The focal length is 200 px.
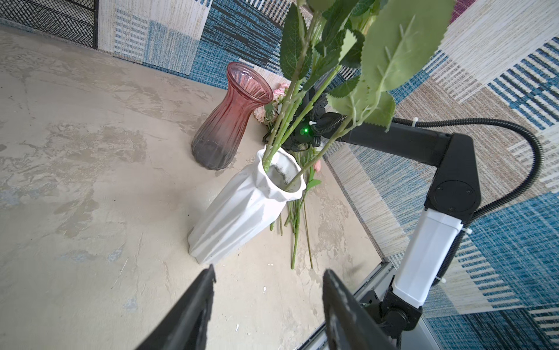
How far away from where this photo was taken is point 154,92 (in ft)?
1.670

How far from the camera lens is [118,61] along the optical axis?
1.625ft

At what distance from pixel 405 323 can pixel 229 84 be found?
0.544 m

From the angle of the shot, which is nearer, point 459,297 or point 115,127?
point 115,127

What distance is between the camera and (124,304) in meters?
0.270

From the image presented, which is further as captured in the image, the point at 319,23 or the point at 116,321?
the point at 116,321

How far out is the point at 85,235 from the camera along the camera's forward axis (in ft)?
0.933

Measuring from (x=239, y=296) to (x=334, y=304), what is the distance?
1.098 feet

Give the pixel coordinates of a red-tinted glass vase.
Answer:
(230, 118)

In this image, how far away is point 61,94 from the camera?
1.225ft

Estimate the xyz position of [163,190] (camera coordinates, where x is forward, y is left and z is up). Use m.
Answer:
(0.385, 0.207, -0.038)

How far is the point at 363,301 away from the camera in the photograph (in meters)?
0.521

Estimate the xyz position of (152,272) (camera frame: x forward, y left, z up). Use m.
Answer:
(0.307, 0.181, -0.151)

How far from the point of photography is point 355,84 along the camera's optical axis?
5.91 inches

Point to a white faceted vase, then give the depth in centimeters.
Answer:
(242, 208), 23.6 centimeters

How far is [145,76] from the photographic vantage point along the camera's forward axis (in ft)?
1.711

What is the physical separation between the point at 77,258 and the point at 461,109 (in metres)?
0.933

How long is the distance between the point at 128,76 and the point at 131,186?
296mm

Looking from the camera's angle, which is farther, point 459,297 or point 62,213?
point 459,297
